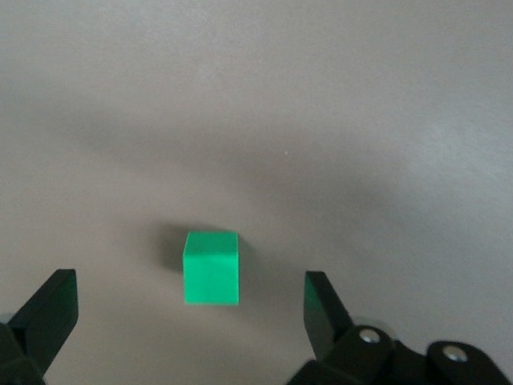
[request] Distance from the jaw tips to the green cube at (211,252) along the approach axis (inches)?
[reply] roughly 2.3 inches
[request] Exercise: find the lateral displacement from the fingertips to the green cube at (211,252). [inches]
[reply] 0.3 inches right
